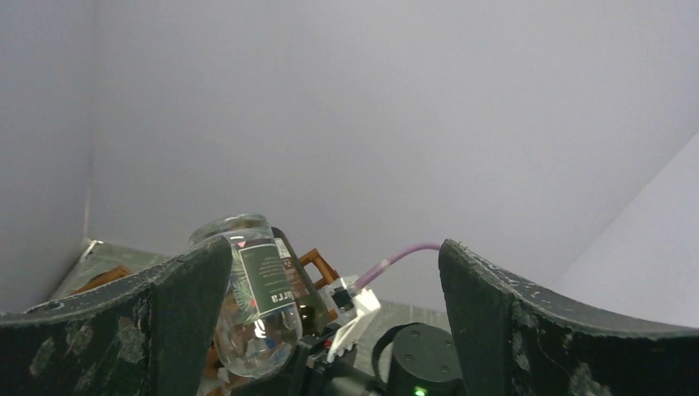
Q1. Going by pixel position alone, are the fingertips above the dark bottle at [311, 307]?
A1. yes

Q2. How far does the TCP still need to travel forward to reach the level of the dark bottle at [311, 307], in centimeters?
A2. 12.8

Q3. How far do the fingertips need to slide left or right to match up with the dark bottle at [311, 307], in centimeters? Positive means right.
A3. -4.9

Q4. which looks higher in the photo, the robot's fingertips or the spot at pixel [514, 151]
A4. the spot at pixel [514, 151]

